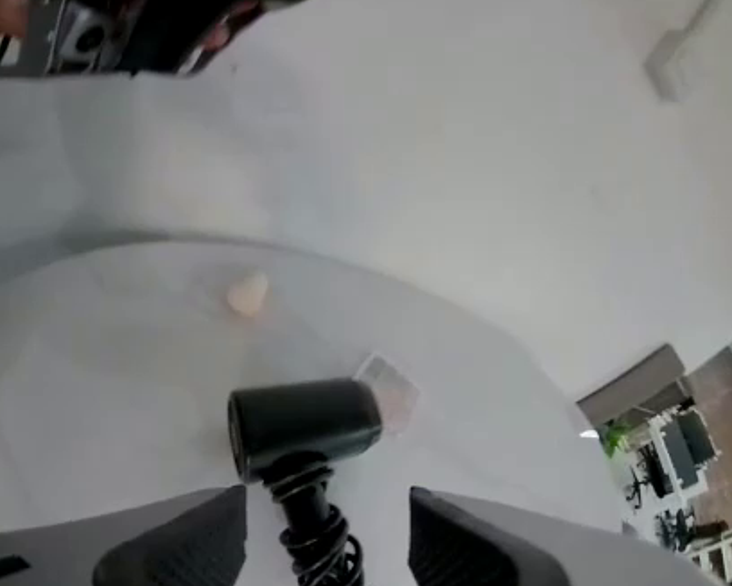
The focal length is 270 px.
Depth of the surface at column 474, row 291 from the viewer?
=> About 565 mm from the camera.
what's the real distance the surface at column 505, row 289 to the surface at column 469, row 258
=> 132 mm
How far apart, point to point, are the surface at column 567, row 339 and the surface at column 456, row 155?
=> Around 661 mm.
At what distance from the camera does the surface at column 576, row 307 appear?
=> I'd say 625 mm.
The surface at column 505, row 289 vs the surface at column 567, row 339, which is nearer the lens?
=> The surface at column 505, row 289, by the look of it.
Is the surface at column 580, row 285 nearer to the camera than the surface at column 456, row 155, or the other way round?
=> It's the surface at column 456, row 155.
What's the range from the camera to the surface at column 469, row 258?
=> Roughly 509 mm.
